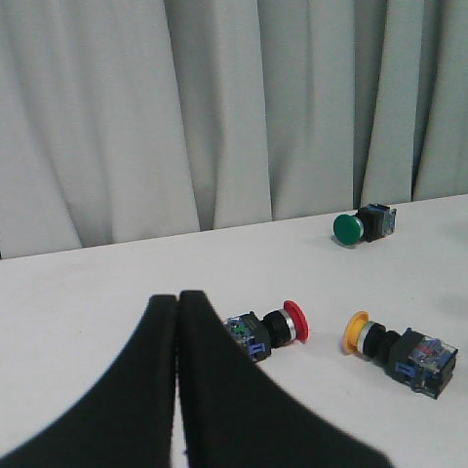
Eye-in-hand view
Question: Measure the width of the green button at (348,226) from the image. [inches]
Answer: 1.3 inches.

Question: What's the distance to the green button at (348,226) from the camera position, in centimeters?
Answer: 56.9 centimeters.

